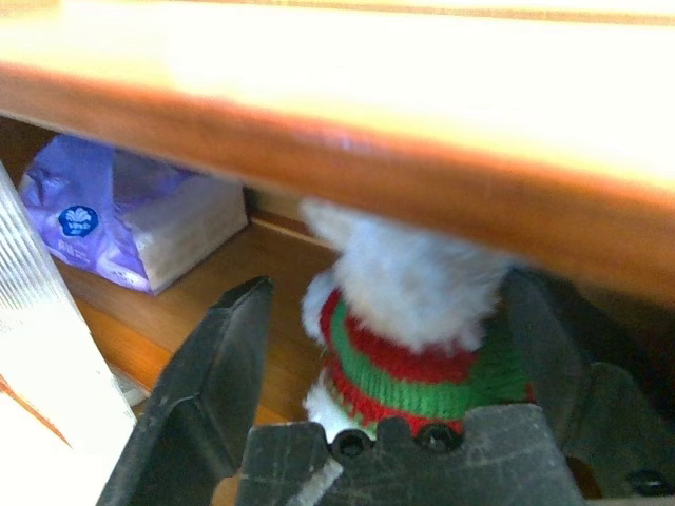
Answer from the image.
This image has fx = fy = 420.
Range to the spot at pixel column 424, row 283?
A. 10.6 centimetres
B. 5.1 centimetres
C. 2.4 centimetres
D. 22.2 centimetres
A. 10.6 centimetres
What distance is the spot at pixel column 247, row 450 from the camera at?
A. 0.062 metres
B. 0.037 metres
A. 0.062 metres
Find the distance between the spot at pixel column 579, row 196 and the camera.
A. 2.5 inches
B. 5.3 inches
A. 2.5 inches
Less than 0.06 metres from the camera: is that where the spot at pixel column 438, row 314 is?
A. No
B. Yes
A. No
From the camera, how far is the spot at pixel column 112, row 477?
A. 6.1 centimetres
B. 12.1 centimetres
A. 6.1 centimetres
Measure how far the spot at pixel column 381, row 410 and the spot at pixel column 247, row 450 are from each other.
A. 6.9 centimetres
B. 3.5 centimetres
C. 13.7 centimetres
A. 6.9 centimetres
